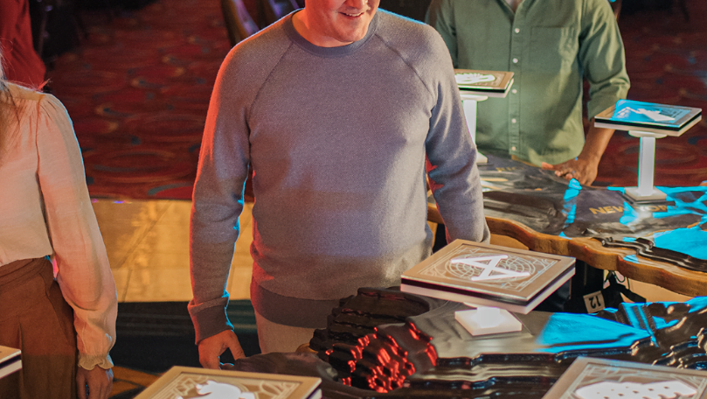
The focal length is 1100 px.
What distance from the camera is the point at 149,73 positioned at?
8680 mm

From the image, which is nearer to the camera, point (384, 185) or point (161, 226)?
point (384, 185)

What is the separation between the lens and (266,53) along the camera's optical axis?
223 cm

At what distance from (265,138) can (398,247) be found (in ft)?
1.21

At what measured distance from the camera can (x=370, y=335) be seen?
2015mm

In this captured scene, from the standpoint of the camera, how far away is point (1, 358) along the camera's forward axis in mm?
1724

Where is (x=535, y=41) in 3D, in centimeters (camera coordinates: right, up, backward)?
(58, 50, -351)

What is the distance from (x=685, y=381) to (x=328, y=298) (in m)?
0.91

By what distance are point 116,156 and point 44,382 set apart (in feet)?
13.9

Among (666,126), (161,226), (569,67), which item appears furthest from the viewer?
(161,226)

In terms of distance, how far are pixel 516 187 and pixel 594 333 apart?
1271 millimetres

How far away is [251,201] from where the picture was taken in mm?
5679

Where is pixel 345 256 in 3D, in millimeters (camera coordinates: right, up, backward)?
(-16, -120, -2301)

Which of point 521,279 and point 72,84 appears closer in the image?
point 521,279

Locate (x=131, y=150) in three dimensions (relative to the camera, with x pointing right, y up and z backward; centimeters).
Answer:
(-134, 29, -668)

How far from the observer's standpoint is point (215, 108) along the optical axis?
2.26m

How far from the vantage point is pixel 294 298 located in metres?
2.37

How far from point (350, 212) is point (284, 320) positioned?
315 mm

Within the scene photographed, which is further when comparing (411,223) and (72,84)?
(72,84)

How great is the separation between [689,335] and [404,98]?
73 cm

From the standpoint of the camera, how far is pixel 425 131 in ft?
7.61

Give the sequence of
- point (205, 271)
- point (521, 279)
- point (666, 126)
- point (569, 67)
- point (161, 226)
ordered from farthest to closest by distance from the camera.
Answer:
point (161, 226) → point (569, 67) → point (666, 126) → point (205, 271) → point (521, 279)

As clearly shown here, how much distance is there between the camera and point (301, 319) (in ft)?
7.83
